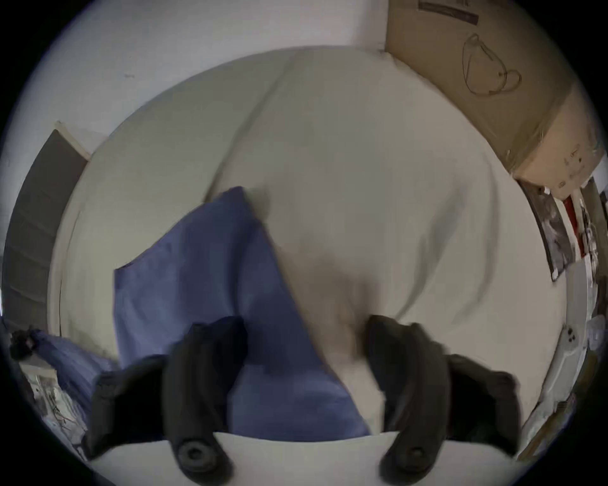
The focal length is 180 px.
Between the surface at [192, 113] and the surface at [446, 287], the lens is nearest to the surface at [446, 287].
Seen from the camera, the surface at [254, 140] lies at a depth of 13.2 cm.
Between the surface at [302, 92] and the surface at [353, 230], the one that comes first in depth is the surface at [353, 230].
The distance between the lens and the surface at [327, 154] is 12.0 cm.
Measured in 3D, the distance from the surface at [446, 287] to the surface at [302, 92] is 22.7 cm.
The surface at [372, 176] appears at a camera distance of 11.1 cm.
